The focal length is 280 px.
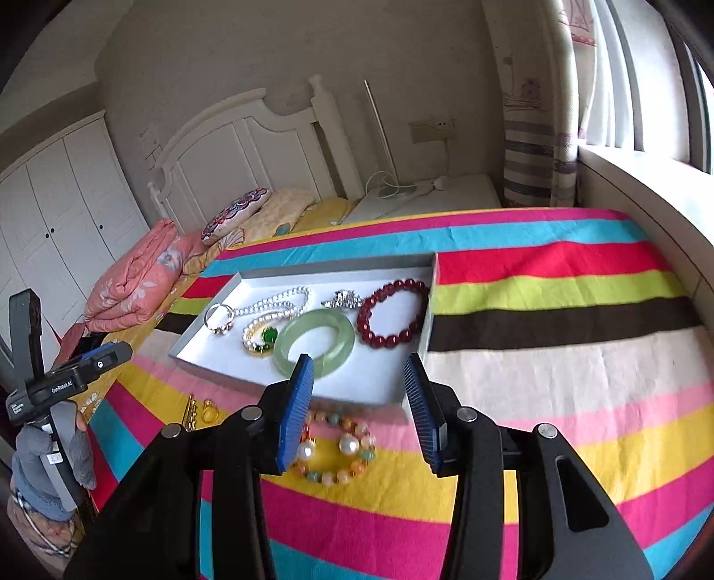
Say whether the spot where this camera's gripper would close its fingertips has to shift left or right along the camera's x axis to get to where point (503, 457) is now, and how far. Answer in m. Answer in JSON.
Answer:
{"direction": "right", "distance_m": 0.035}

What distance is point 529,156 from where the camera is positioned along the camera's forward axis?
22.43 inches

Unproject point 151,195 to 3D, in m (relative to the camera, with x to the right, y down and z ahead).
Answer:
(-1.538, -0.741, 1.506)

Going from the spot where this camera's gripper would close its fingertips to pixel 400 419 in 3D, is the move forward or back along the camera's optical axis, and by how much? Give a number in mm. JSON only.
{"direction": "forward", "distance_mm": 35}

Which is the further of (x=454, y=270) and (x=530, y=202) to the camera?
(x=530, y=202)

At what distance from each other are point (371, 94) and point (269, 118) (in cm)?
48.8

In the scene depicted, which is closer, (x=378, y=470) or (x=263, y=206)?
(x=378, y=470)

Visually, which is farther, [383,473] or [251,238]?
[251,238]

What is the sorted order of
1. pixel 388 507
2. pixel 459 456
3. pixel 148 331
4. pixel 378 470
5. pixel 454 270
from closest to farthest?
1. pixel 459 456
2. pixel 388 507
3. pixel 378 470
4. pixel 454 270
5. pixel 148 331

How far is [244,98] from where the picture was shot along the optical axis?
93.2cm

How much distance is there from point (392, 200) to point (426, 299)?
775 mm

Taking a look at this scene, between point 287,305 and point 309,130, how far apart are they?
3.251 feet

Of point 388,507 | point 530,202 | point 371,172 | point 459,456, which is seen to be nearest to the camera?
point 459,456

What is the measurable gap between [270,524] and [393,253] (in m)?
0.326

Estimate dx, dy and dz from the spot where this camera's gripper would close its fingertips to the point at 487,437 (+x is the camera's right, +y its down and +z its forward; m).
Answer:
(0.033, 0.002, -0.068)

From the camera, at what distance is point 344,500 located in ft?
0.457

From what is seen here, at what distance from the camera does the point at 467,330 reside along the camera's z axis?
0.717 feet

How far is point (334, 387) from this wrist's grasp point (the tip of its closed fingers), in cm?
9.5

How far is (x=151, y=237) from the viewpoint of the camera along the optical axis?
1044 millimetres

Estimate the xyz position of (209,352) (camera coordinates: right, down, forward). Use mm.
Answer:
(-187, 71, 301)

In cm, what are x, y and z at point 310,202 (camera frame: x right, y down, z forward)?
(-21.8, -41.0, 116.1)

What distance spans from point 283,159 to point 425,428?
1.293 meters

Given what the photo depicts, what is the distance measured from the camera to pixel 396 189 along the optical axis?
101.4cm

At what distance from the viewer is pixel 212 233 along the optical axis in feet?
3.309

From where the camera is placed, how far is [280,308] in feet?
1.082

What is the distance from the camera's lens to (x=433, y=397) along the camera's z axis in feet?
0.272

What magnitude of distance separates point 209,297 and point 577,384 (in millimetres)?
511
